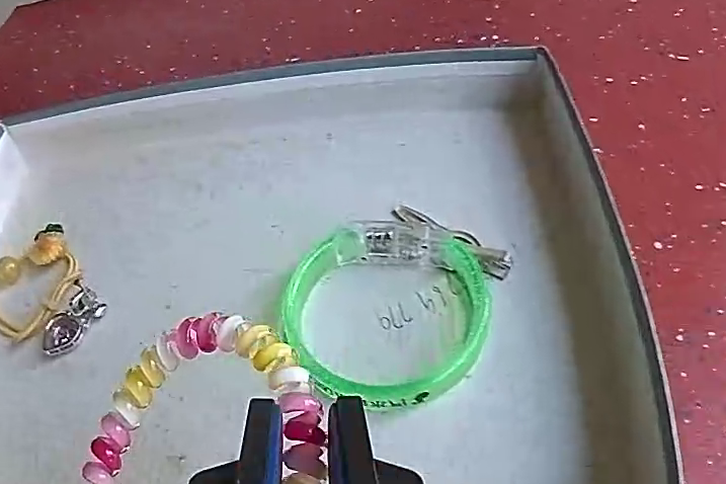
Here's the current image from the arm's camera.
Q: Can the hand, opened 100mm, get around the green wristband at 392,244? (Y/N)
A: Y
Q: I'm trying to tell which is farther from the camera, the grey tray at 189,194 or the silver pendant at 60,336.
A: The grey tray
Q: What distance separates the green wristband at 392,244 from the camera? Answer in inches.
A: 9.8in
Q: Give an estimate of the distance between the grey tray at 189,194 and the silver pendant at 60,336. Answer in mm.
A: 91mm
